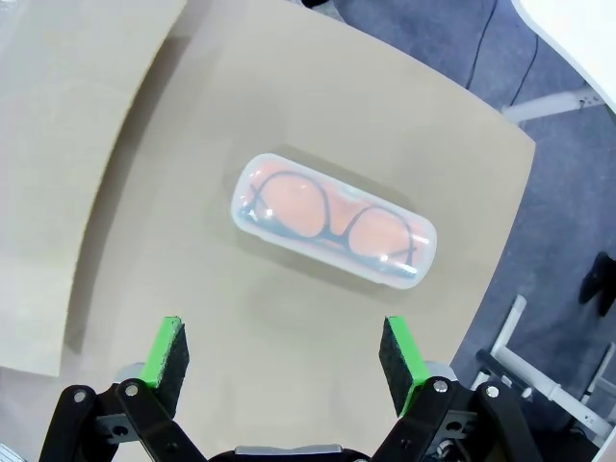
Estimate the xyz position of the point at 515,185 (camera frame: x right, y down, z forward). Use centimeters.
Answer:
(20.6, -5.2, 30.2)

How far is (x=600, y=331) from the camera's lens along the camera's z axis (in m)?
1.428

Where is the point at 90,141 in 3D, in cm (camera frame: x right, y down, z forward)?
(-16.0, -7.1, 21.4)

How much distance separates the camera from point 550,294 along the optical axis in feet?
4.364

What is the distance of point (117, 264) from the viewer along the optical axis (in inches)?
10.50

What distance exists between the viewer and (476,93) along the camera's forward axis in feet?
3.881

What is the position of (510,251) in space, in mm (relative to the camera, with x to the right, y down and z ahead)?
(835, 57, 1272)

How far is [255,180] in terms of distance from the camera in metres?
0.268

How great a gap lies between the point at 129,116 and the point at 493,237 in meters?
0.348

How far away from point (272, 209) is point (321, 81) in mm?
115

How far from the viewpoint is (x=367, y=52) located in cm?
27.1

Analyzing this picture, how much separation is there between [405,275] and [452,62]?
4.019 feet

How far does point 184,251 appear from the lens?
27.3cm

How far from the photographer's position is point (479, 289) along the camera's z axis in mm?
309

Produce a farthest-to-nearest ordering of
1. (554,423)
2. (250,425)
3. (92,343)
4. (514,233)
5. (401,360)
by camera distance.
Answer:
(554,423) → (514,233) → (250,425) → (92,343) → (401,360)

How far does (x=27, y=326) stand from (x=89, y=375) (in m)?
0.088

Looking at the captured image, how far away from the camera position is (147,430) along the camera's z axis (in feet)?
0.239

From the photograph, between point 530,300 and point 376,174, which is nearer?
point 376,174

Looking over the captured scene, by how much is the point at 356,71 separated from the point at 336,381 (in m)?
0.277

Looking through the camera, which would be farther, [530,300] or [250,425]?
[530,300]

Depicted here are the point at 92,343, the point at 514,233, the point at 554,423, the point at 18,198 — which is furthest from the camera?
the point at 554,423

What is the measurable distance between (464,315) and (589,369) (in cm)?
202.1

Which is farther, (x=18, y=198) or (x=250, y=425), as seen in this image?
(x=250, y=425)
